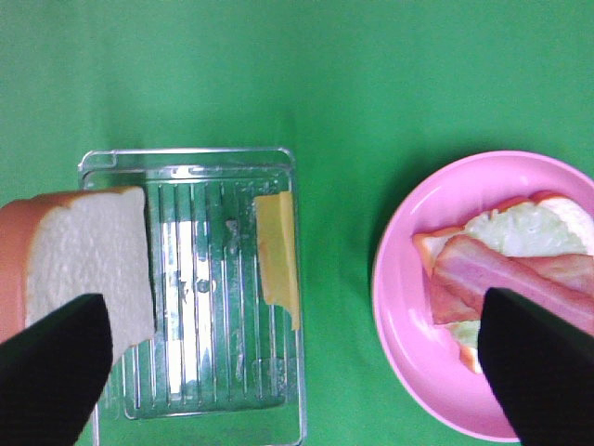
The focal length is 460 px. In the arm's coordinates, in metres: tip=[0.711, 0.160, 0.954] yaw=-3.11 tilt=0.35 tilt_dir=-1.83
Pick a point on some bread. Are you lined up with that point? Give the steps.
Bread: pixel (71, 245)
Where the gripper would land: (258, 236)
Offset right in the picture ≈ -0.097 m
Offset up in the picture ≈ 0.005 m
Picture right, in the arm's axes = (cos(yaw), sin(yaw)) = (cos(-3.11), sin(-3.11)) = (-1.000, -0.032)
Picture up, in the arm's axes = (-sin(yaw), cos(yaw)) = (0.032, -1.000)
Move = offset right × picture right + offset up × picture up = -0.097 × (-1.000, -0.032) + 0.005 × (0.032, -1.000) = (0.097, -0.002) m
New position = tip + move = (0.711, 0.160) + (0.097, -0.002) = (0.808, 0.158) m
Distance to move = √(0.097² + (-0.002)²) = 0.097 m
Lined up (within 0.02 m)? 0.097 ≥ 0.02, so no
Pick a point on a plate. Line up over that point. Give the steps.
Plate: pixel (471, 185)
Where the gripper would land: (258, 236)
Offset right in the picture ≈ 0.159 m
Offset up in the picture ≈ 0.039 m
Picture right, in the arm's axes = (cos(yaw), sin(yaw)) = (cos(-3.11), sin(-3.11)) = (-1.000, -0.032)
Picture up, in the arm's axes = (-sin(yaw), cos(yaw)) = (0.032, -1.000)
Move = offset right × picture right + offset up × picture up = 0.159 × (-1.000, -0.032) + 0.039 × (0.032, -1.000) = (-0.158, -0.044) m
New position = tip + move = (0.711, 0.160) + (-0.158, -0.044) = (0.553, 0.116) m
Distance to move = √((-0.158)² + (-0.044)²) = 0.164 m
Lined up before moving (within 0.02 m)? 0.164 ≥ 0.02, so no
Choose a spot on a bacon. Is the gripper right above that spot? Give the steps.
Bacon: pixel (469, 268)
Where the gripper would land: (258, 236)
Offset right in the picture ≈ 0.146 m
Offset up in the picture ≈ -0.020 m
Picture right, in the arm's axes = (cos(yaw), sin(yaw)) = (cos(-3.11), sin(-3.11)) = (-1.000, -0.032)
Picture up, in the arm's axes = (-sin(yaw), cos(yaw)) = (0.032, -1.000)
Move = offset right × picture right + offset up × picture up = 0.146 × (-1.000, -0.032) + (-0.020) × (0.032, -1.000) = (-0.147, 0.015) m
New position = tip + move = (0.711, 0.160) + (-0.147, 0.015) = (0.564, 0.175) m
Distance to move = √((-0.147)² + 0.015²) = 0.148 m
Lined up (within 0.02 m)? 0.148 ≥ 0.02, so no
